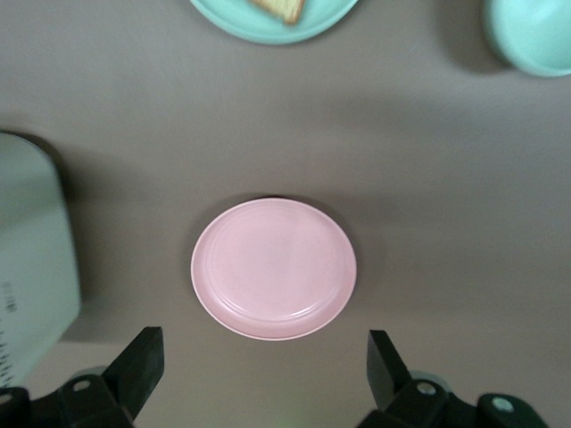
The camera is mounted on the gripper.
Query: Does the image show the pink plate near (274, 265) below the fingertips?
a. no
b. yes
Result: a.
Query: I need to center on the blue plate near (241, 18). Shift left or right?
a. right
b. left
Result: b.
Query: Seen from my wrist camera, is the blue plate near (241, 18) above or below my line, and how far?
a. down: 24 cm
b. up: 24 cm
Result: b.
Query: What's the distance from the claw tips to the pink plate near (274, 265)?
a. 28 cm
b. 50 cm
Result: a.
